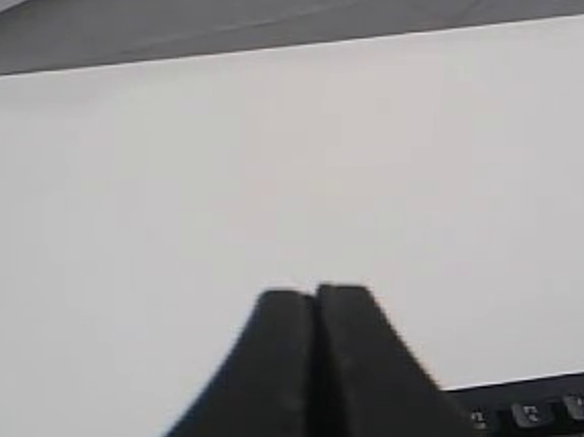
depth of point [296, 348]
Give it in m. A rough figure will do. 0.10 meters.
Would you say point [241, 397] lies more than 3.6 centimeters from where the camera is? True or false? True.
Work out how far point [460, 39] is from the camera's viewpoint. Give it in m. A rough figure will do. 0.62 meters.
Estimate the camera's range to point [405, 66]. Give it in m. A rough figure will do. 0.60 meters.
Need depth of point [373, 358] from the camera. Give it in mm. 96 millimeters.
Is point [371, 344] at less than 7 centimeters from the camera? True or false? False.
